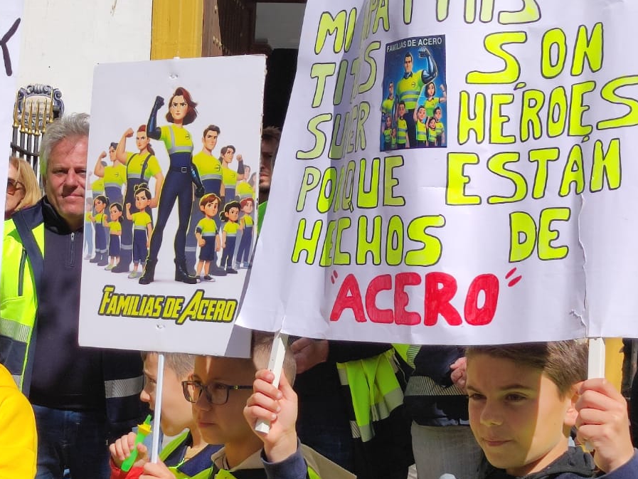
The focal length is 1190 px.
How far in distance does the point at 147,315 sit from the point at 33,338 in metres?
1.70

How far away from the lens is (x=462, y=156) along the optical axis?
7.92 feet

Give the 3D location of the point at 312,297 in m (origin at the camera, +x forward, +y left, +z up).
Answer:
(2.57, 0.01, -0.13)

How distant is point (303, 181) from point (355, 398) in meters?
2.14

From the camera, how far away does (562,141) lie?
7.72 ft

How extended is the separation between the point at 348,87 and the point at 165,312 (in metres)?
0.68

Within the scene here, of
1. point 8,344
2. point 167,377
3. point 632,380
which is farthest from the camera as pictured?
point 632,380

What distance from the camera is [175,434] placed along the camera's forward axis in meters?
3.40

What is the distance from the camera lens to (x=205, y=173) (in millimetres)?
2816

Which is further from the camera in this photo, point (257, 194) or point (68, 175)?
point (68, 175)

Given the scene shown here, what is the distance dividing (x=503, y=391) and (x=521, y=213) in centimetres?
35

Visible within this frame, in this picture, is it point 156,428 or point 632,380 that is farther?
point 632,380

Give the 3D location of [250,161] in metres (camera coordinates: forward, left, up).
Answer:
(2.80, 0.16, 0.18)

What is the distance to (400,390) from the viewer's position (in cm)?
480

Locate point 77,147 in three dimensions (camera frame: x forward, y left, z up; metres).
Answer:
(4.62, 0.94, 0.36)

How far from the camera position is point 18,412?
9.36 ft

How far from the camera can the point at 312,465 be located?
2913 millimetres

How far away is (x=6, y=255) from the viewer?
441 centimetres

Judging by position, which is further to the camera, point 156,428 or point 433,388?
point 433,388

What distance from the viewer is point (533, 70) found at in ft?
7.87

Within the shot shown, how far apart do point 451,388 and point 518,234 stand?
2343 millimetres

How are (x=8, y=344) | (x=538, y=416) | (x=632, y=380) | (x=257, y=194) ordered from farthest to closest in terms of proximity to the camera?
(x=632, y=380) > (x=8, y=344) > (x=257, y=194) > (x=538, y=416)

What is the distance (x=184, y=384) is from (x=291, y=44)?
8.35 m
